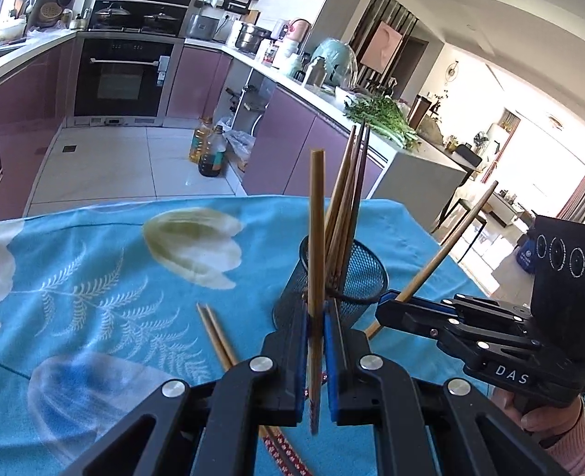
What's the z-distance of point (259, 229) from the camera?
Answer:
0.397 metres
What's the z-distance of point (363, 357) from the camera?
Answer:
0.082 metres
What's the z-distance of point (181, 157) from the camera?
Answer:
1.912 metres
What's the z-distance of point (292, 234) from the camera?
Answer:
0.418 metres
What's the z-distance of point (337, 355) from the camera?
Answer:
0.085 metres
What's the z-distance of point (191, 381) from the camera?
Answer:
0.214 metres
